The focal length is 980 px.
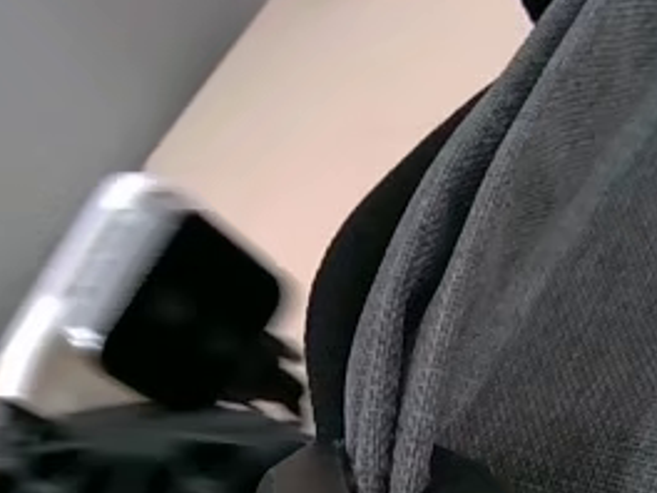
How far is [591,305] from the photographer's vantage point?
0.392 ft

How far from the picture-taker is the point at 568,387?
113 mm

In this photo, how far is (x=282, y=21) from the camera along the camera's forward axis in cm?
79.2

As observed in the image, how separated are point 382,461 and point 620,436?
0.038 m

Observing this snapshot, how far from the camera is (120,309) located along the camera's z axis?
0.204 m

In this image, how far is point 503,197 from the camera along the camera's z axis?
0.322 ft

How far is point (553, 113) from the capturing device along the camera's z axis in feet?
0.338

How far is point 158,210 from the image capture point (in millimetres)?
209

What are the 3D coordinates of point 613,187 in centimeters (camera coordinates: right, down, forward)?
(3.6, -0.7, 12.7)

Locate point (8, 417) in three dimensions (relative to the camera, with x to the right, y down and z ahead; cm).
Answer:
(-6.5, 3.4, 19.1)

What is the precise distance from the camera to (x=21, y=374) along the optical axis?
7.89 inches

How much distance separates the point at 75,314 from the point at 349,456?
0.131 meters

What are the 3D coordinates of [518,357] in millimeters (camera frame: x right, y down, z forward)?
(22, 13, 114)

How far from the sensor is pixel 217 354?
0.720 ft
